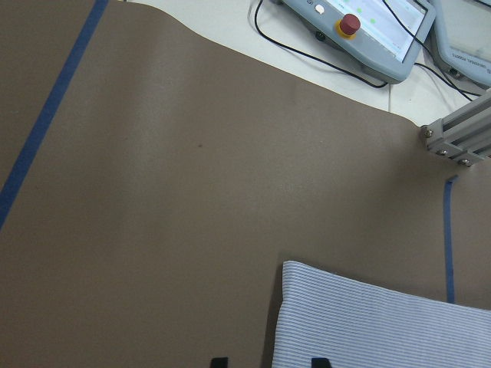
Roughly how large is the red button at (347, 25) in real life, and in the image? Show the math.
Physical size ≈ 2.9 cm
Edge pixels: (342, 31), (356, 17)
Size in the image = √((356 - 342)² + (31 - 17)²) = 20 px
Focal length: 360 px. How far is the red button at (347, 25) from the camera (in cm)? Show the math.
Depth = focal length × physical size / size in the image = 360 × 2.9 / 20 = 52.2 cm
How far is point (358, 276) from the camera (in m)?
0.33
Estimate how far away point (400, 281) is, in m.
0.34
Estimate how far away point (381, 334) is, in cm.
31.2
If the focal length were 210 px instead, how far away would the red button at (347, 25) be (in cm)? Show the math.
Depth = focal length × physical size / size in the image = 210 × 2.9 / 20 = 30.4 cm
